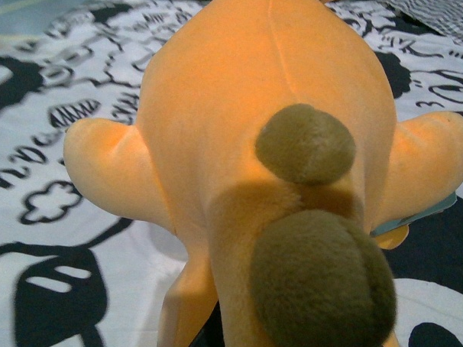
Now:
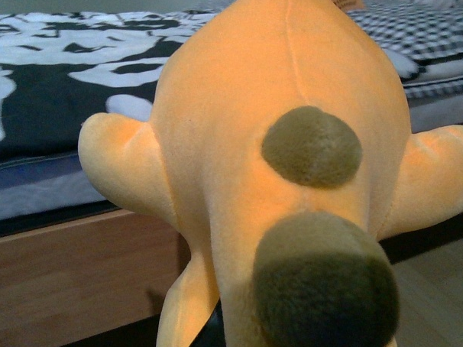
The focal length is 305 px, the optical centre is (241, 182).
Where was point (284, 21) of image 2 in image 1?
moved
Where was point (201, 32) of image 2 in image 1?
moved
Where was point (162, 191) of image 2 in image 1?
moved
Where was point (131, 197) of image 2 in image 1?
moved
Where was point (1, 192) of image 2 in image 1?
out of view
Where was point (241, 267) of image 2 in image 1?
moved
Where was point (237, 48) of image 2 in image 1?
moved
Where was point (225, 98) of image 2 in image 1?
moved
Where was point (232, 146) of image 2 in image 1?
moved
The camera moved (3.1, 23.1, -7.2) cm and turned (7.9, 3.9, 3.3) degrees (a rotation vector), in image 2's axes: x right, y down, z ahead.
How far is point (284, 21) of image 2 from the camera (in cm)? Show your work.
In image 1: it moved, so can't triangulate
Depth by eye ≈ 10.0 cm
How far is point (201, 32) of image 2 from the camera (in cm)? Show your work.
In image 1: it moved, so can't triangulate
Depth by eye ≈ 11.3 cm
